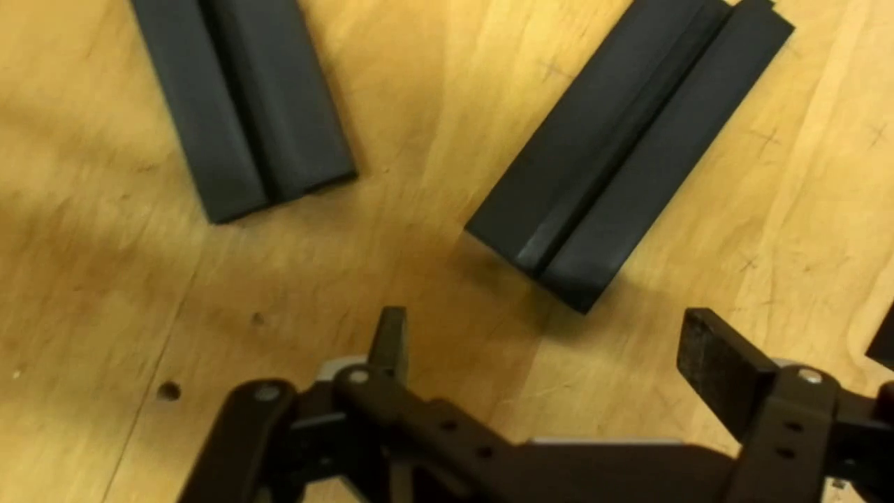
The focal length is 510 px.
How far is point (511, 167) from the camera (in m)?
0.217
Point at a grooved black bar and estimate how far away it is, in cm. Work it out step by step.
Position in the image: (582, 270)
Edges: (644, 135), (691, 169)
Span in pixels = √((691 - 644)² + (169 - 135)²) = 58 px
True span ≈ 2.5 cm
Depth = focal length × true span / span in pixels = 510 × 2.5 / 58 = 22.0 cm
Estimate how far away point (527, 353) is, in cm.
22.8
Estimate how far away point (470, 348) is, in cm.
22.7
